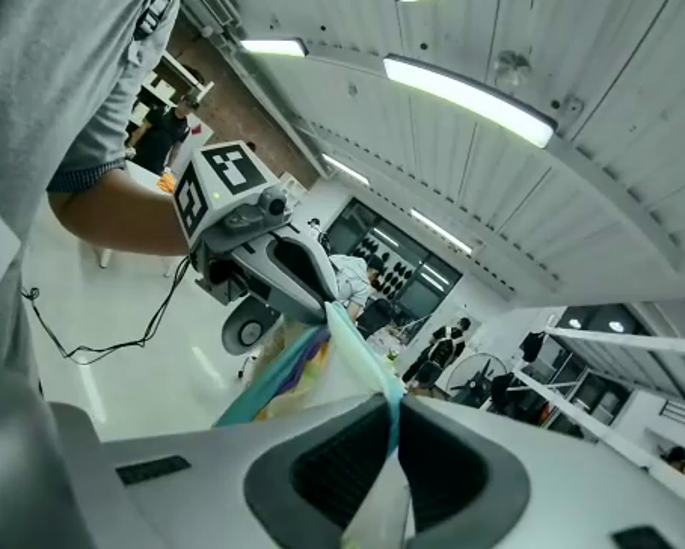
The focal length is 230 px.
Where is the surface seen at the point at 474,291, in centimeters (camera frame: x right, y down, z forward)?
(249.0, 32.0, 383.7)

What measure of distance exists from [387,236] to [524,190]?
2935 mm

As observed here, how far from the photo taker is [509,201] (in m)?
1.829

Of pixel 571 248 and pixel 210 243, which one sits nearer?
pixel 210 243

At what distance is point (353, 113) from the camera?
243.4 cm

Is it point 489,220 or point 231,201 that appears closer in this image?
point 231,201

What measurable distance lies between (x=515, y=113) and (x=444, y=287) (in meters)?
3.572

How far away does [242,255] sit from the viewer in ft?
0.675

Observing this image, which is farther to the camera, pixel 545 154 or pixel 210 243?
pixel 545 154

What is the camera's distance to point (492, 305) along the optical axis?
145.19 inches

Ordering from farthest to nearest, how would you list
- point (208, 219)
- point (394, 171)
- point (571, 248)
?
point (394, 171)
point (571, 248)
point (208, 219)

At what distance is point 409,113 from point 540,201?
146.1 centimetres

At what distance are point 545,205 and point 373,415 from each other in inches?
92.25

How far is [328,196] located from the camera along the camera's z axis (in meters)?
4.661

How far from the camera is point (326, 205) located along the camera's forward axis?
15.322ft

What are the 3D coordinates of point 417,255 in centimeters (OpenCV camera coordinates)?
(142.7, -37.7, 421.8)

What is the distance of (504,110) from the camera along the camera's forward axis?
853 mm

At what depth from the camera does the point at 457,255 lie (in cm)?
378.1

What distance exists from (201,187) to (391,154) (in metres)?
2.992

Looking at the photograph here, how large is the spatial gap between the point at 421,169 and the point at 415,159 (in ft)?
0.538

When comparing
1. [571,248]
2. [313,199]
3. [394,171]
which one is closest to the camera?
[571,248]

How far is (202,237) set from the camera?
0.642 feet

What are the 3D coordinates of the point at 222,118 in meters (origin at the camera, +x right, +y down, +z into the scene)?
(-2.071, -2.538, 3.306)
